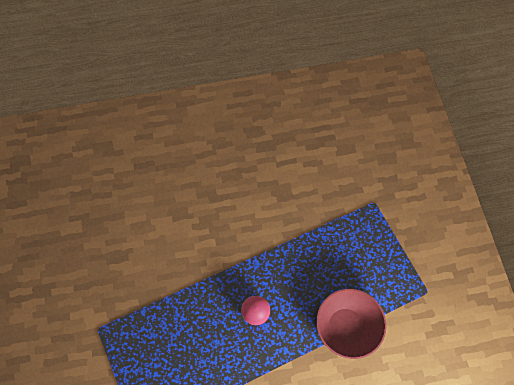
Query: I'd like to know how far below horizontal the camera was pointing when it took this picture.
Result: approximately 67°
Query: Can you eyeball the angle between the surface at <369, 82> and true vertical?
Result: approximately 90°
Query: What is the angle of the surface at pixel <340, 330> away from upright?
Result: approximately 90°
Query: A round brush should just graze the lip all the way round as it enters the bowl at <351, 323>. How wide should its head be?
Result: approximately 5.0 in
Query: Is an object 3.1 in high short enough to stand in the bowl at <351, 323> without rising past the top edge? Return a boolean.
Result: false
